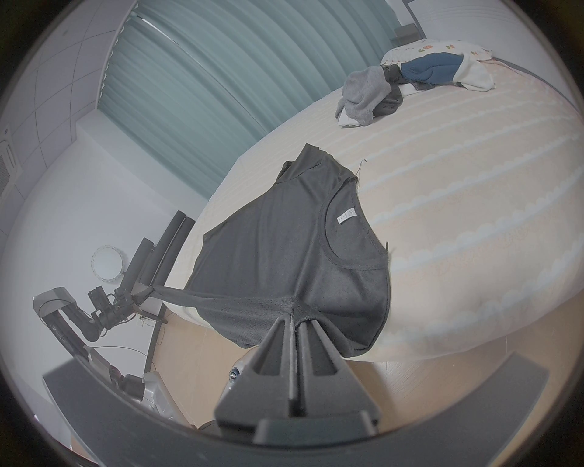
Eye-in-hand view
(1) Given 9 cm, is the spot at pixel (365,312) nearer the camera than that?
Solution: no
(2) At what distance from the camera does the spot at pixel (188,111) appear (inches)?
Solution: 51.0
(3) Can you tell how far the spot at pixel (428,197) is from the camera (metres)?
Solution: 0.166
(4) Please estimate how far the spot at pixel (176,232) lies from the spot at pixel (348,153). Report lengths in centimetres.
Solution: 246.2
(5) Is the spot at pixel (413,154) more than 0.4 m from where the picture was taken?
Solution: no
